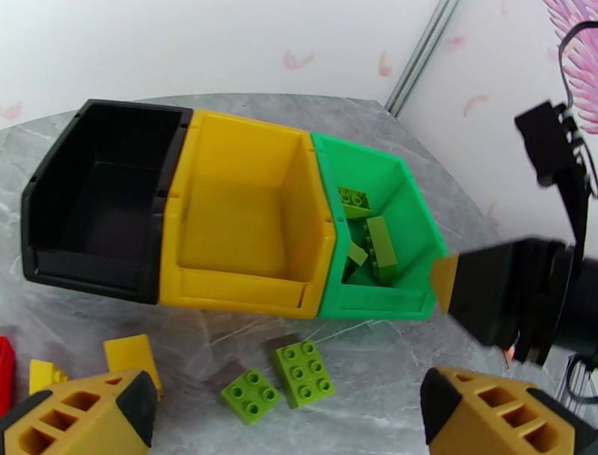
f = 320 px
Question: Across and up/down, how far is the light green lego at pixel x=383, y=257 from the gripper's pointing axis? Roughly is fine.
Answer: 4 inches right, then 3 inches down

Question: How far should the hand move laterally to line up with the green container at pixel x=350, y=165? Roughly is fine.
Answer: 3 inches right

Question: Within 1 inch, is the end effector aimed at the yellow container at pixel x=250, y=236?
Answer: no

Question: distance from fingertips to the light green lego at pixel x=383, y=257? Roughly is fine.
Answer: approximately 9 inches

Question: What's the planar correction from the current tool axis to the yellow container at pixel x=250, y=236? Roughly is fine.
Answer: 2 inches left, then 2 inches down

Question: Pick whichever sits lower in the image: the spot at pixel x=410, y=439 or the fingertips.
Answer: the spot at pixel x=410, y=439

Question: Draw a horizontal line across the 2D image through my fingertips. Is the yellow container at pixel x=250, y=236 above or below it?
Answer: above

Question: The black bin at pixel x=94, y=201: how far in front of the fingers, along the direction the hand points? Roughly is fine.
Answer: approximately 8 inches

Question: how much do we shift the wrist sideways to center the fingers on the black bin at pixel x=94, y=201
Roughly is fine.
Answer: 8 inches left

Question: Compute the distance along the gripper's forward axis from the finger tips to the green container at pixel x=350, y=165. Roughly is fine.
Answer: approximately 11 inches

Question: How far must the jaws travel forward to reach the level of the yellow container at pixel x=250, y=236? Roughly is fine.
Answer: approximately 8 inches

